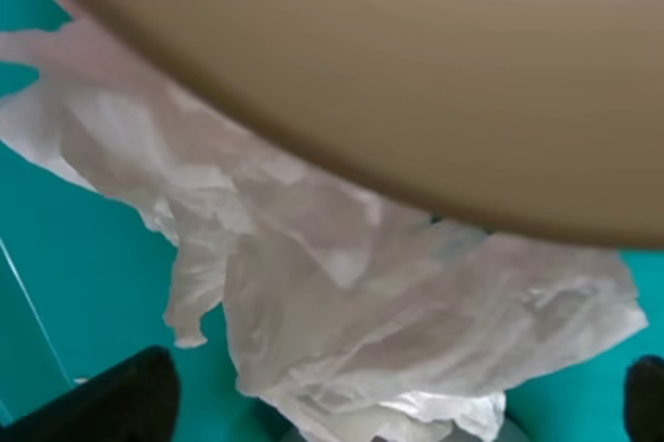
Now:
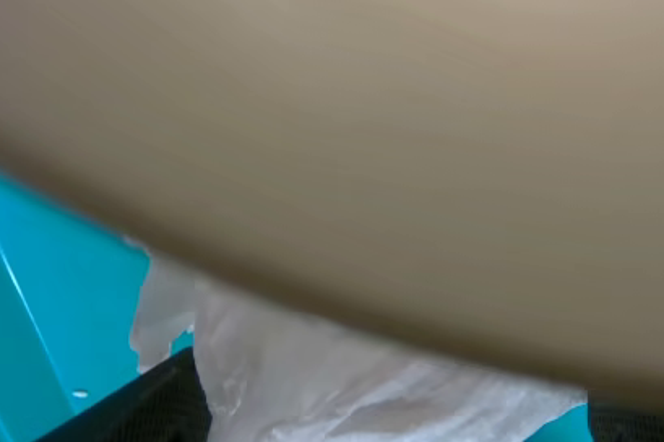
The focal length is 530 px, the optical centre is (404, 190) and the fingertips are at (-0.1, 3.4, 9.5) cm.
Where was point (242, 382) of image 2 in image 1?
[267, 333]
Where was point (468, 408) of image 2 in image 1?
[460, 349]
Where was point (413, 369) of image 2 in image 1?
[409, 312]
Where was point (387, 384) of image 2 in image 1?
[387, 324]
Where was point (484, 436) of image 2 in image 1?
[474, 379]
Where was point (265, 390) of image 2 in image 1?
[285, 338]
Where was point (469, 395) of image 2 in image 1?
[461, 336]
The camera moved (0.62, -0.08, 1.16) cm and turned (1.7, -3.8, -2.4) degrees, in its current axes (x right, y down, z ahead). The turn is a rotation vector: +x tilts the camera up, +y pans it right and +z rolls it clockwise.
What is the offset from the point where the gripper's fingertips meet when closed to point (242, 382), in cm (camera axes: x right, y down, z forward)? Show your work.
Match in image 1: (267, 333)
Lens distortion: small
Without the rotation = (267, 333) rotated by (-1.7, 3.8, 2.4) degrees = (297, 343)
Disparity in x = 297 - 242 = 55 px
Pixels from centre = 297 - 404 = -107 px
Depth = (focal length * move right - pixels from centre * move ahead) / disparity = (530 * 0.62 - (-107) * 1.16) / 55 = (328.6 - (-124.12)) / 55 = 452.72 / 55 = 8.2 cm
Right of the camera = (x - centre x) * depth / focal length = (242 - 404) * 8.2 / 530 = -2.5 cm
Down from the camera = (y - centre y) * depth / focal length = (382 - 190) * 8.2 / 530 = 3.0 cm
Offset = (right, down, depth) - fingertips = (-2.5, 3.0, 8.2) - (-0.1, 3.4, 9.5) = (-2.4, -0.4, -1.3) cm
Between the fingers? maybe
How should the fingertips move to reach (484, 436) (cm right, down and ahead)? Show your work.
Match in image 1: (474, 379)
Lens distortion: small
Without the rotation = (474, 379) rotated by (-1.7, 3.8, 2.4) degrees = (503, 403)
Disparity in y = 403 - 436 = -33 px
Pixels from centre = 403 - 190 = 213 px
Depth = (focal length * move down - pixels from centre * move ahead) / disparity = (530 * (-0.08) - 213 * 1.16) / (-33) = (-42.4 - 247.08) / (-33) = -289.48 / (-33) = 8.8 cm
Right of the camera = (x - centre x) * depth / focal length = (484 - 404) * 8.8 / 530 = 1.3 cm
Down from the camera = (y - centre y) * depth / focal length = (436 - 190) * 8.8 / 530 = 4.1 cm
Offset = (right, down, depth) - fingertips = (1.3, 4.1, 8.8) - (-0.1, 3.4, 9.5) = (1.4, 0.7, -0.7) cm
Between the fingers? yes
